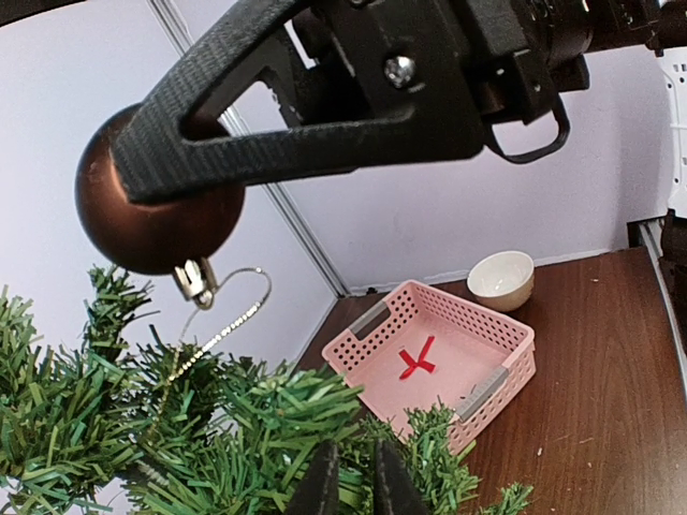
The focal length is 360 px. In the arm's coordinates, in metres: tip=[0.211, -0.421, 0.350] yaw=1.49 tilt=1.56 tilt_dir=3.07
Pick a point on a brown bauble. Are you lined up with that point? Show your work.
Brown bauble: at (148, 240)
Spot straight below the gripper: (356, 455)
Error right in the image: about -0.012 m
Error up in the image: about 0.007 m
Image right, in the arm's axes = (cos(yaw), sin(yaw)) = (cos(1.49), sin(1.49)) = (0.081, 0.997)
Image up, in the arm's axes = (-sin(yaw), cos(yaw)) = (-0.997, 0.081)
Move = error right * image right + error up * image up = -0.012 * (0.081, 0.997) + 0.007 * (-0.997, 0.081) = (-0.008, -0.011) m
Goal = tip + move = (0.211, -0.421) + (-0.008, -0.011) = (0.203, -0.432) m
Length of the move = sqrt((-0.008)^2 + (-0.011)^2) = 0.014 m
Lined up (within 0.02 m)? 0.014 < 0.02, so yes
